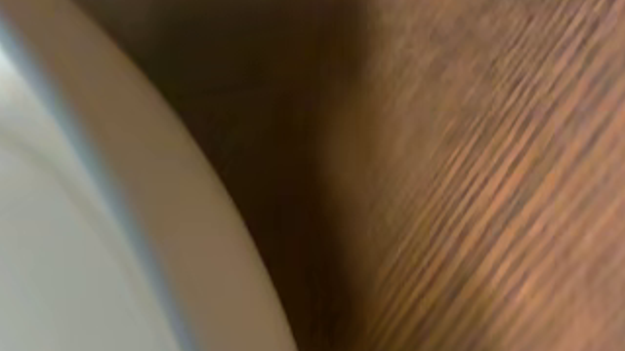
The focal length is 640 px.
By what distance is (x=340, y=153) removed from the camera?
12.4 centimetres

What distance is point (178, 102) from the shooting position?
0.467ft

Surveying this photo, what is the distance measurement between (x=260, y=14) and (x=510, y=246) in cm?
6.6

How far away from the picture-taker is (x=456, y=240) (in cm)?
11.4

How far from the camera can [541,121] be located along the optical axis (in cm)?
10.5

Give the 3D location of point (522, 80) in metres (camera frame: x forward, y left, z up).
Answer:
(0.106, -0.035, 0.016)

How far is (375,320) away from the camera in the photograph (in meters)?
0.124

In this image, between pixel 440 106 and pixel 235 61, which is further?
pixel 235 61

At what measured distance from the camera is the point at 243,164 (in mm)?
135

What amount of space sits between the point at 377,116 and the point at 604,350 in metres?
0.056

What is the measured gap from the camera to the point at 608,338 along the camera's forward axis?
0.103 metres

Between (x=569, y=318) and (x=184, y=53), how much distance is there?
0.094 m

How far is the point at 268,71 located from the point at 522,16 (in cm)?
5.0

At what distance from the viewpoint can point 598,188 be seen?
0.335ft

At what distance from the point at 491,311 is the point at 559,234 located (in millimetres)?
18

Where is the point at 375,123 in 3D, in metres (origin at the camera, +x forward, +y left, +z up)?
(0.120, -0.012, 0.010)

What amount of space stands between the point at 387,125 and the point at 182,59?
0.051 meters

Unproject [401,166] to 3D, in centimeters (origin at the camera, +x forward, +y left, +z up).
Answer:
(11.8, -1.6, 0.2)

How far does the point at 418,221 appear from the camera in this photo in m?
0.118
